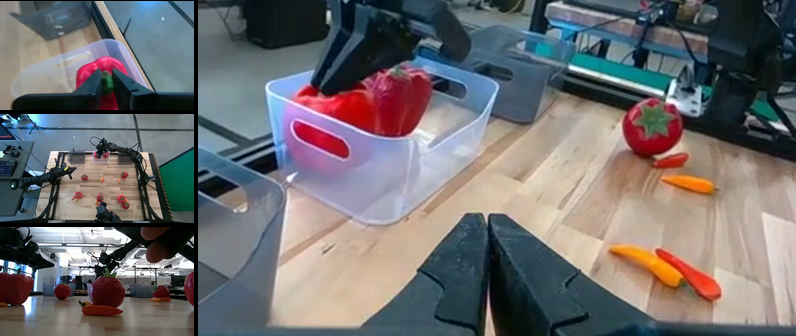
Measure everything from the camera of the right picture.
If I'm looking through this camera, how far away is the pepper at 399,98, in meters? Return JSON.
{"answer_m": 0.432}

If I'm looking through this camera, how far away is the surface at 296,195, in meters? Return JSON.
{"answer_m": 0.359}

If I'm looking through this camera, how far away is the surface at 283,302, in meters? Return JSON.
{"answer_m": 0.265}

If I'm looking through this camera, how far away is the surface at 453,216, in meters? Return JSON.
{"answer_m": 0.384}

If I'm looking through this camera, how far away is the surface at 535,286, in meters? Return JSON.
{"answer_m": 0.070}

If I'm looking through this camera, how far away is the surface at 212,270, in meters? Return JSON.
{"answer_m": 0.273}

